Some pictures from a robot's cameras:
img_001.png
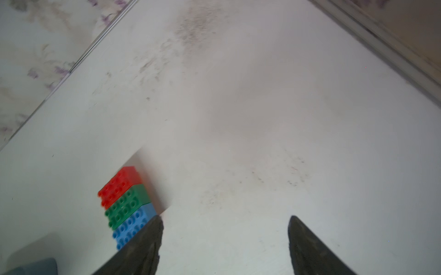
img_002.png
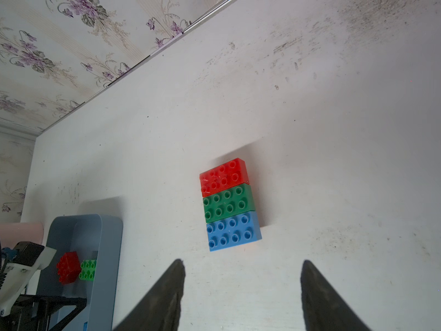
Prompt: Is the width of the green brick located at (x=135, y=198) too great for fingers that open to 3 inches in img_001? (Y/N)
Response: N

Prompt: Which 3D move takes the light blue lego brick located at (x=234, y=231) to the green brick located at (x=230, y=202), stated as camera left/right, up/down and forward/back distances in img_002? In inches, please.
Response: Left 0 inches; up 1 inch; forward 0 inches

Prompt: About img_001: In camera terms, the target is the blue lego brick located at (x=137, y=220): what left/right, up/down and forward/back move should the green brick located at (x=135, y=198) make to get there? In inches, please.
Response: Right 0 inches; down 1 inch; back 0 inches

